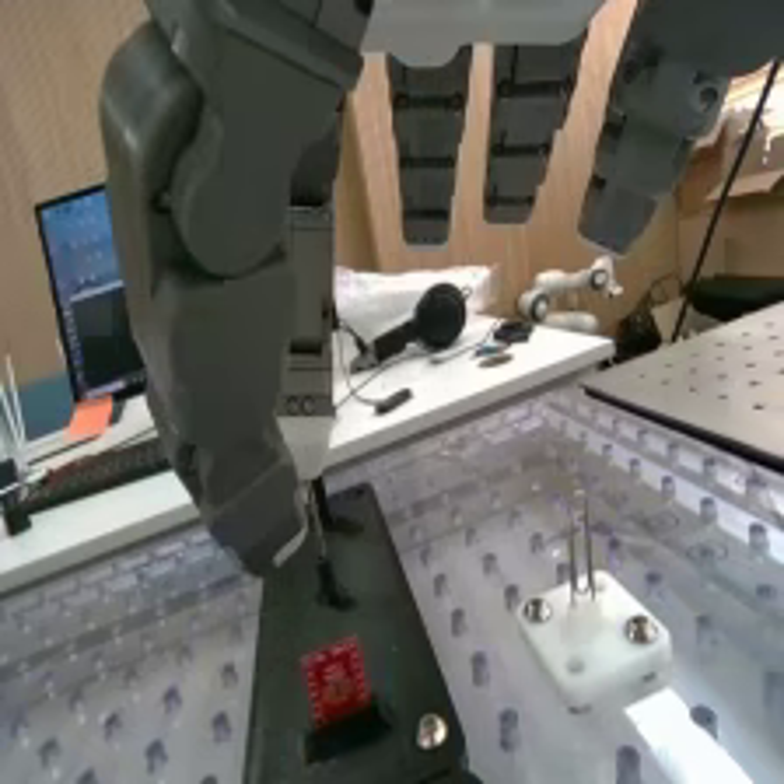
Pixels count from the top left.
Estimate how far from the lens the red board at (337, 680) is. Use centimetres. About 15.5 cm
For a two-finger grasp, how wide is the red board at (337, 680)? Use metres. About 0.018 m
